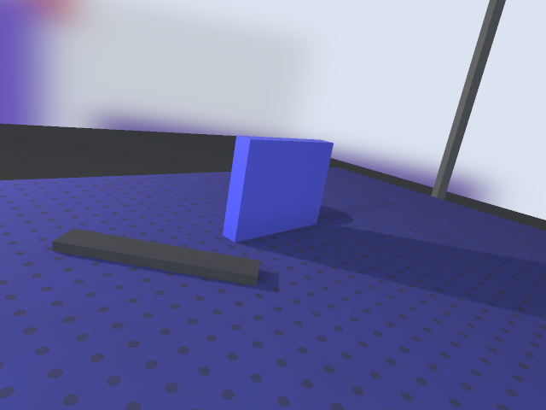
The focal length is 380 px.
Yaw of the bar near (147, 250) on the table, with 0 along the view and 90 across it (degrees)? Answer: 89
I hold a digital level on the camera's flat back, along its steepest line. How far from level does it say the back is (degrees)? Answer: 74
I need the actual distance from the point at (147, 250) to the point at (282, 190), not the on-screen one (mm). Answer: 182
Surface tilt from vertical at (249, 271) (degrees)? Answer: 88
